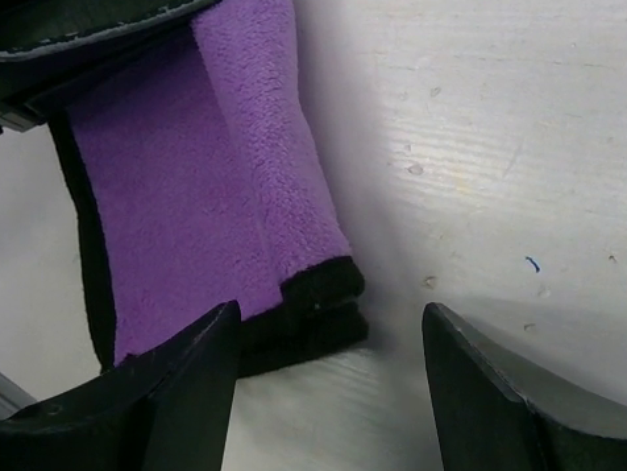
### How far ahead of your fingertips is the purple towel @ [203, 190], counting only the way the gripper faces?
around 6.1 cm

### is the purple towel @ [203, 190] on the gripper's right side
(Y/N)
N

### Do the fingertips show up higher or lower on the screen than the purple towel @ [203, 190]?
lower

